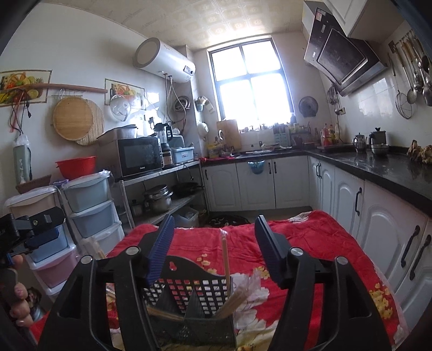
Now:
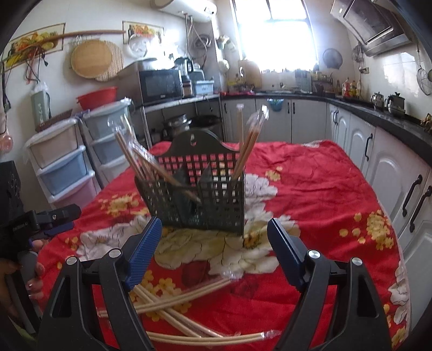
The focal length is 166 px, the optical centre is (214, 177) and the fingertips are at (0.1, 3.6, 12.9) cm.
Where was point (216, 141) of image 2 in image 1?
[197, 268]
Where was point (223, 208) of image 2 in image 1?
[213, 330]
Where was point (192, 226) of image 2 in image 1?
[182, 342]
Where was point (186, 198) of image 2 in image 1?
[173, 321]
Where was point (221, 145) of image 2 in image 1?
[204, 270]
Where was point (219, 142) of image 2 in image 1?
[201, 270]
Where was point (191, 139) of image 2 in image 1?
[170, 265]
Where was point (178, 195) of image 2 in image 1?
[163, 322]
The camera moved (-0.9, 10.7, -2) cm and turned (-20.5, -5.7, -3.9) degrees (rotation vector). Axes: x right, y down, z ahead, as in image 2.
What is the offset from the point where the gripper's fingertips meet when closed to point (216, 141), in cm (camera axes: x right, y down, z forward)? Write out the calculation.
Same point in image 1: (197, 268)
Lens distortion: too large to triangulate
Depth ≈ 26.8 cm
Right of the camera ≈ 0.3 cm
Down from the camera ≈ -6.0 cm
Offset = (right, down, depth) - fingertips = (0.3, -6.0, 26.8) - (0.1, 3.6, 12.9) = (0.2, -9.6, 13.9) cm
If I closed now, would that point be between the fingertips? no
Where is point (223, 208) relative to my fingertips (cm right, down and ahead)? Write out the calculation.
Same point in image 1: (213, 330)
Lens distortion: too large to triangulate
Depth ≈ 24.3 cm
Right of the camera = (x - centre x) · depth / focal length = (223 - 214) · 24.3 / 166 = 1.3 cm
Down from the camera = (y - centre y) · depth / focal length = (208 - 177) · 24.3 / 166 = 4.5 cm
Offset = (right, down, depth) - fingertips = (1.3, 4.5, 24.3) - (0.1, 3.6, 12.9) = (1.2, 0.9, 11.4) cm
If I closed now, would that point be between the fingertips? no
